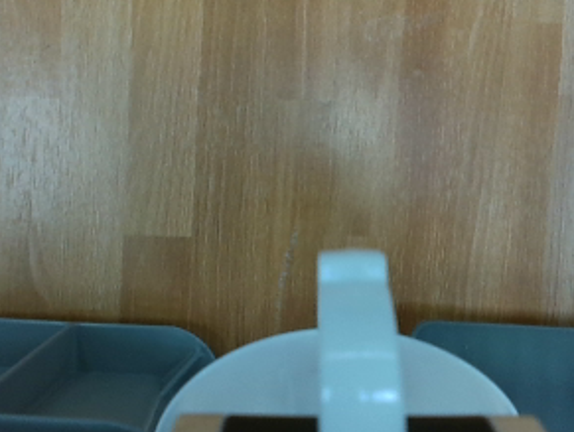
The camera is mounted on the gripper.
real distance pixel (192, 139) to pixel (417, 95): 9 cm
range to pixel (417, 95): 25 cm
pixel (505, 261) distance from pixel (537, 342): 4 cm
camera range to pixel (569, 12): 24 cm
3D distance between pixel (503, 127) and pixel (194, 328): 15 cm
pixel (537, 342) camera range: 23 cm
pixel (505, 261) camera range: 25 cm
estimated depth of pixel (192, 139): 24 cm
